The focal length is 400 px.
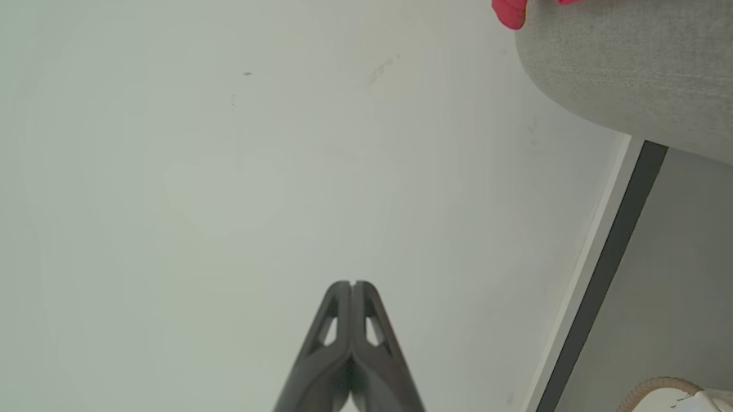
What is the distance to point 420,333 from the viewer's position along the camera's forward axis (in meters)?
0.646

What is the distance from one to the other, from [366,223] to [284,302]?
18.3 cm

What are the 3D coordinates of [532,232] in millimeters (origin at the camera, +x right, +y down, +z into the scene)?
(249, 41, 608)

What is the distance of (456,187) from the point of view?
57.7cm

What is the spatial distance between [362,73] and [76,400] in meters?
0.724

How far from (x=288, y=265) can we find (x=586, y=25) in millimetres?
458

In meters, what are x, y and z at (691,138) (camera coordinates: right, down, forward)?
(0.191, -0.040, 0.242)

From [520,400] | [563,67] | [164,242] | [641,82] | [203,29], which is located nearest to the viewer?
[641,82]

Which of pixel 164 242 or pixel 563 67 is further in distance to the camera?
pixel 164 242

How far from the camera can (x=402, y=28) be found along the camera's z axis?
0.512m

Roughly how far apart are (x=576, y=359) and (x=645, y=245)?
23.2 centimetres

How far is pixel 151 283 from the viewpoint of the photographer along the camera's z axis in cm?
58.4

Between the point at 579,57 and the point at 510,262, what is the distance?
38.8cm

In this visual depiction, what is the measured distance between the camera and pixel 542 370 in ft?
2.260

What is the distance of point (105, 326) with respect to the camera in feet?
1.967

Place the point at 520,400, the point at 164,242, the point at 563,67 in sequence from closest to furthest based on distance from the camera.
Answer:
the point at 563,67 < the point at 164,242 < the point at 520,400

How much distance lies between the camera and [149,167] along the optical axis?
0.535 metres

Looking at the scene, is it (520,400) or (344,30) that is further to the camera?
(520,400)

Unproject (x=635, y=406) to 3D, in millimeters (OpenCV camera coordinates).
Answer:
(286, 211, 395)

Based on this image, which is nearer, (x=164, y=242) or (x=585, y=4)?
(x=585, y=4)

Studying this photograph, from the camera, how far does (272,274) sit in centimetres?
59.3

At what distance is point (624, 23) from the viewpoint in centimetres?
23.8

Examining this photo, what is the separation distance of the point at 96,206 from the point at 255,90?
0.278 meters
